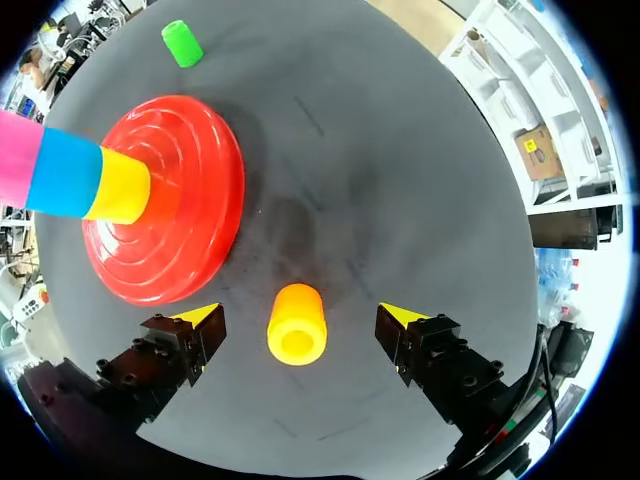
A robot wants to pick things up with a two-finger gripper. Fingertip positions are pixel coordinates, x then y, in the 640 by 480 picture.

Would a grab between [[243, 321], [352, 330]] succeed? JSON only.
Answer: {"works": true}

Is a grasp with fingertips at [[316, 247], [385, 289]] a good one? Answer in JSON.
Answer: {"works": false, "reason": "misses"}

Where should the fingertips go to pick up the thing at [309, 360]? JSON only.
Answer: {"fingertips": [[258, 318], [341, 313]]}

